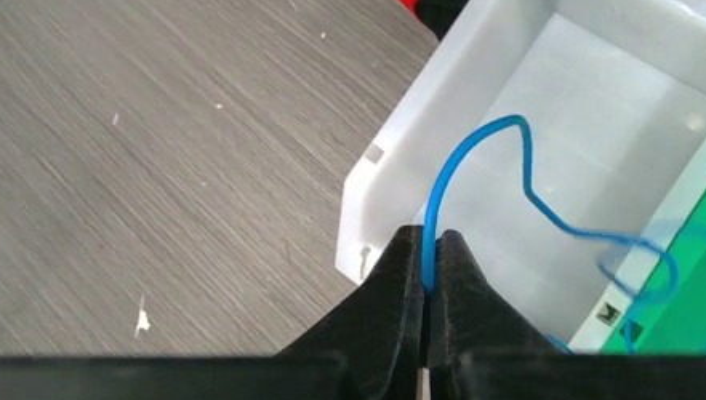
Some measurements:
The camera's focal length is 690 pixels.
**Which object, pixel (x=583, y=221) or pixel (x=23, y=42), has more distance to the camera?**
pixel (x=23, y=42)

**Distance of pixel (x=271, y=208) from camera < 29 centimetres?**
no

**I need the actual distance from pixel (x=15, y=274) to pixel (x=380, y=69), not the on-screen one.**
approximately 25 centimetres

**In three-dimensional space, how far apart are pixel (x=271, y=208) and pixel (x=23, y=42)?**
approximately 21 centimetres

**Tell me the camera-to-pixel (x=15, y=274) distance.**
approximately 44 centimetres

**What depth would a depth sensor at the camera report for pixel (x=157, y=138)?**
approximately 42 centimetres

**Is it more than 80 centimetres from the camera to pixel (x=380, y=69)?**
no

